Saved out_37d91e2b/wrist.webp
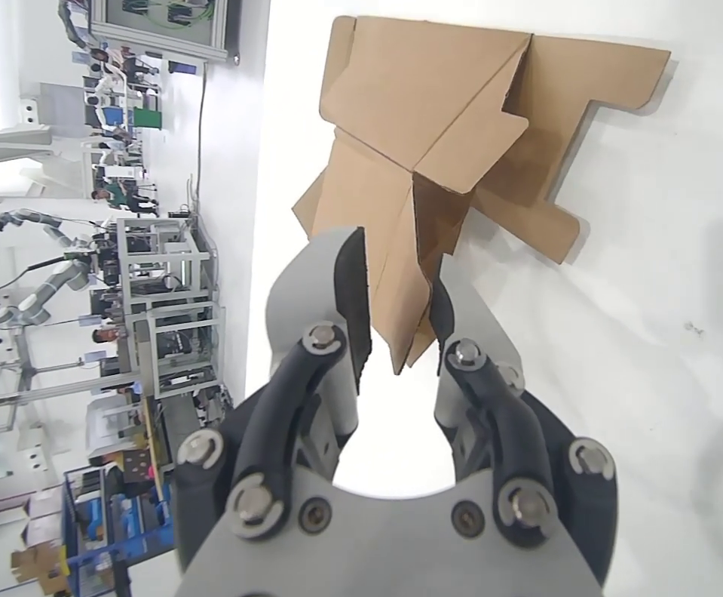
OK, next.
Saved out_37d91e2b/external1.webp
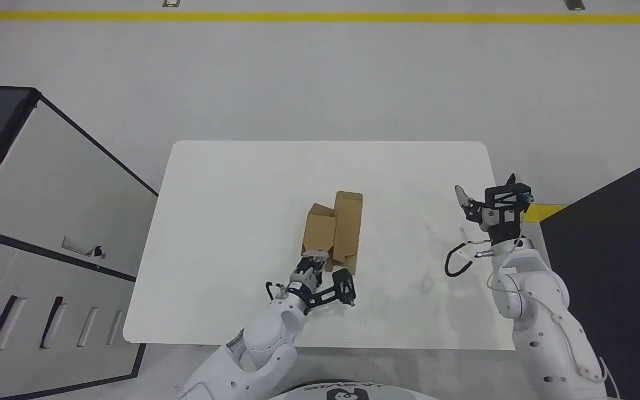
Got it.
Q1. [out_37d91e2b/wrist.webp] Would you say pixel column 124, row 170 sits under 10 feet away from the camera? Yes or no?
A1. No.

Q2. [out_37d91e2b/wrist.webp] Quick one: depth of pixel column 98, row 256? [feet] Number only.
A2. 11.5

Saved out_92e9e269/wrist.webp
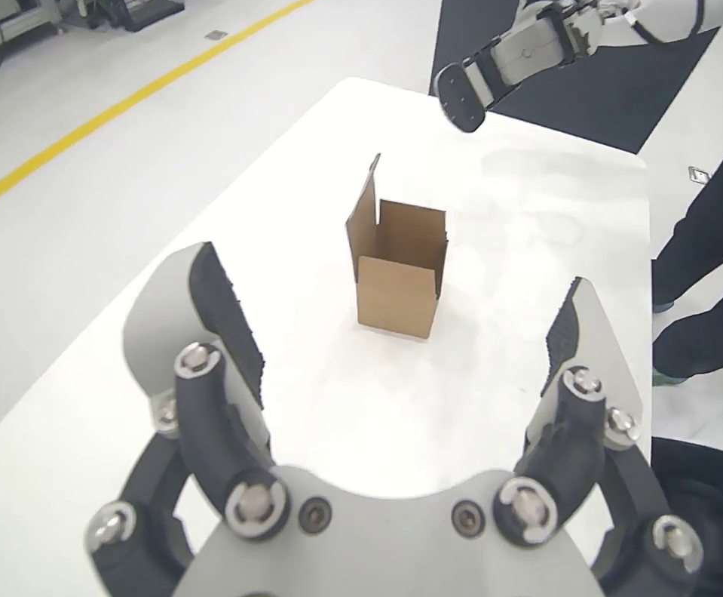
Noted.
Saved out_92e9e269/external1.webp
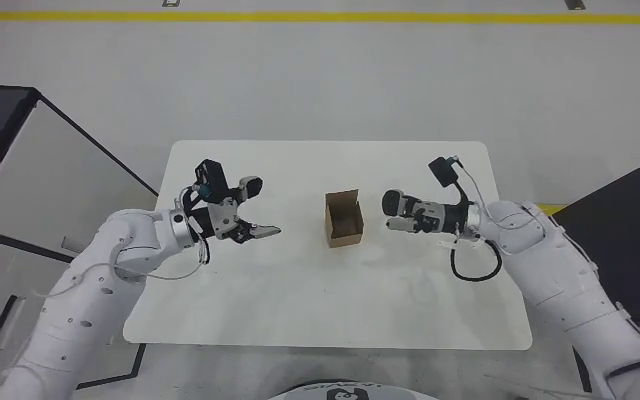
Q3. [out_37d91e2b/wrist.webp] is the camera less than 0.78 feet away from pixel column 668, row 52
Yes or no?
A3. Yes.

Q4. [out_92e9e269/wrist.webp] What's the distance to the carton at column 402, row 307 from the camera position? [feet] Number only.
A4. 1.2

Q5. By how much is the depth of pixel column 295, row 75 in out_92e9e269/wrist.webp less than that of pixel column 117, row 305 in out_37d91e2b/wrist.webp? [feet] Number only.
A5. 6.4

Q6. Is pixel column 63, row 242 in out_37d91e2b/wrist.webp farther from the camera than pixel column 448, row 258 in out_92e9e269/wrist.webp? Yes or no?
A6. Yes.

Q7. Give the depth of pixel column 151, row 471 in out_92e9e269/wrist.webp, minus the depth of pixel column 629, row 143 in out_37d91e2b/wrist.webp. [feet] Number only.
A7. -0.1

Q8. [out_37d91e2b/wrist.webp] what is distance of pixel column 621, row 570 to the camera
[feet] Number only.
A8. 0.5

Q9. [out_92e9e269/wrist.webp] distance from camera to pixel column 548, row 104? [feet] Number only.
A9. 3.5

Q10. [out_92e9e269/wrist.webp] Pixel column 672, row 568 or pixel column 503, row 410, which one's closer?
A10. pixel column 672, row 568

